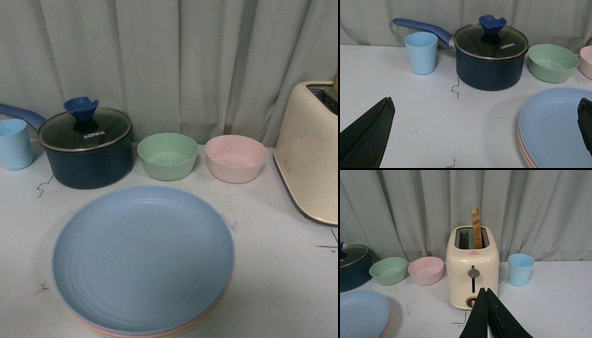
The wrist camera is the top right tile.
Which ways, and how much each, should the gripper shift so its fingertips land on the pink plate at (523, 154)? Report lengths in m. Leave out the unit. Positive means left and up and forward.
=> [-0.089, -0.240, +0.144]
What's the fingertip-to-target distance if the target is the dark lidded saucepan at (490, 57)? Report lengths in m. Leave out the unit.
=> 0.354
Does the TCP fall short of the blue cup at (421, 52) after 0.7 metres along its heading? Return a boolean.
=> false
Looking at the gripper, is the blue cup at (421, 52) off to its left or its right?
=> left
